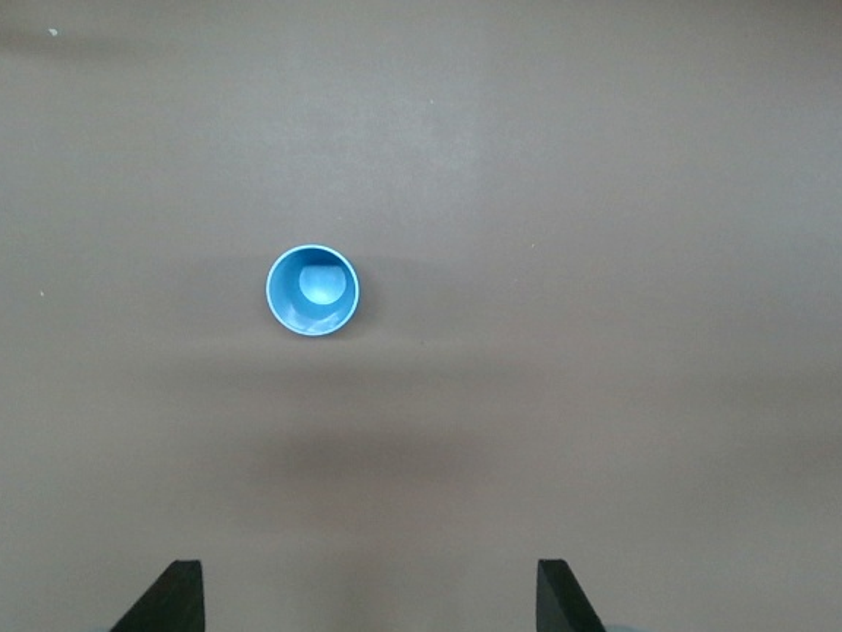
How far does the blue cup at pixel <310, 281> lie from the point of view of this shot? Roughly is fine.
583 mm
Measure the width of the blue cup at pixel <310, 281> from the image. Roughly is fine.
90 mm
